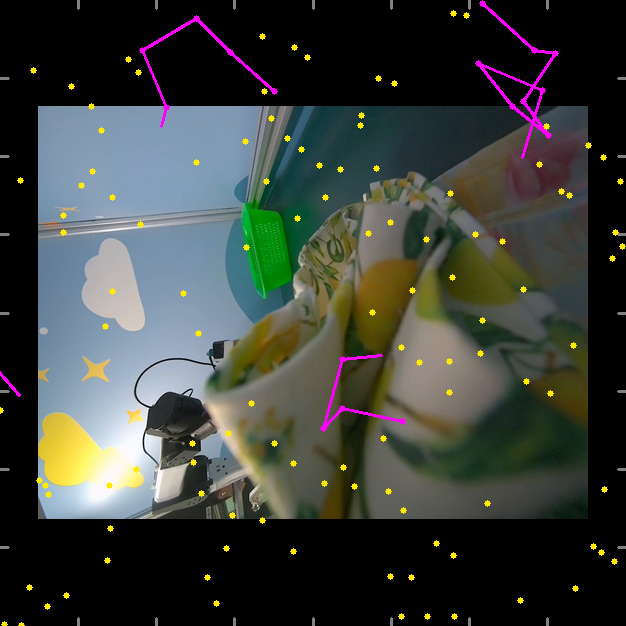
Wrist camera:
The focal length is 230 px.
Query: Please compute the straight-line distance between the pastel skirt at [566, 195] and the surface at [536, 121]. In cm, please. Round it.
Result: Approx. 4 centimetres
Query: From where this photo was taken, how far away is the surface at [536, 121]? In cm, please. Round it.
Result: Approx. 11 centimetres
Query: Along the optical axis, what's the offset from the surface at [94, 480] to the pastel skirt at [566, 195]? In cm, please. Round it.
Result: Approx. -76 centimetres
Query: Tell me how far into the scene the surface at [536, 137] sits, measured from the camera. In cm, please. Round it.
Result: Approx. 11 centimetres
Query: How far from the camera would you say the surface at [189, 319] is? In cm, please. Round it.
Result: Approx. 89 centimetres
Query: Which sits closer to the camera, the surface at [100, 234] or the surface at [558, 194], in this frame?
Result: The surface at [558, 194]
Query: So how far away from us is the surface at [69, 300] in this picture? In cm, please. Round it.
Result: Approx. 76 centimetres
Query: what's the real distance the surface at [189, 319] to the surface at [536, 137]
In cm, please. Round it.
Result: Approx. 98 centimetres
